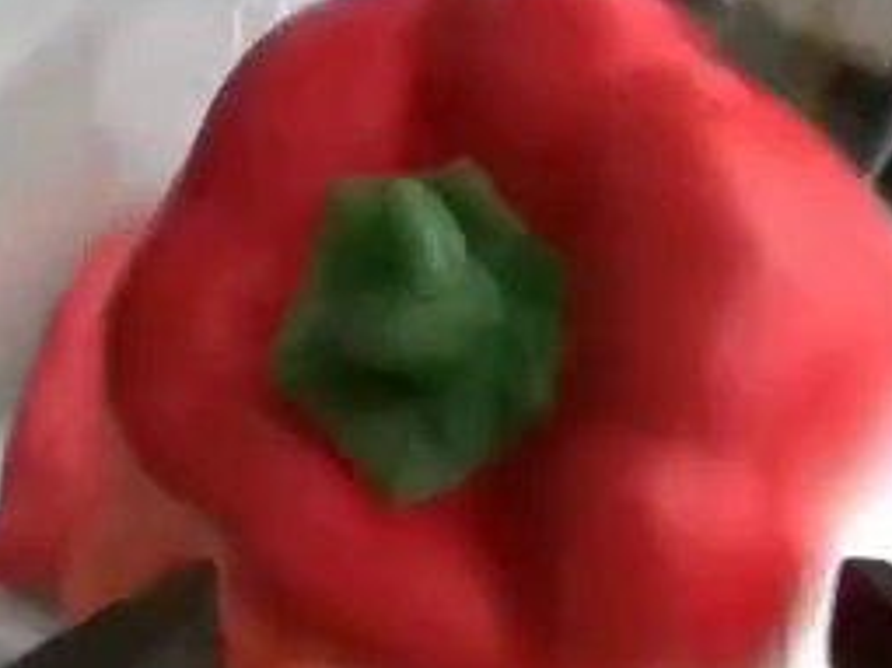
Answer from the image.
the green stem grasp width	2.3 cm
